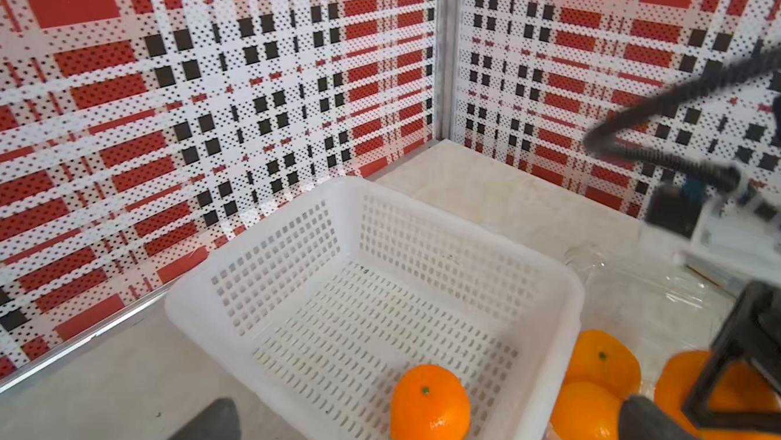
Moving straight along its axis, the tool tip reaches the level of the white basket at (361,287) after 0.35 metres.
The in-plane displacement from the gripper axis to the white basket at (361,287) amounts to 0.09 metres to the left and 0.24 metres down.
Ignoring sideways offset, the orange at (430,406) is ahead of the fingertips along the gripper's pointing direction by 0.16 metres.
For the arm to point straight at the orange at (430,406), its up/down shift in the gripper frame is 0.21 metres down.
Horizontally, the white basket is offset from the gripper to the left.
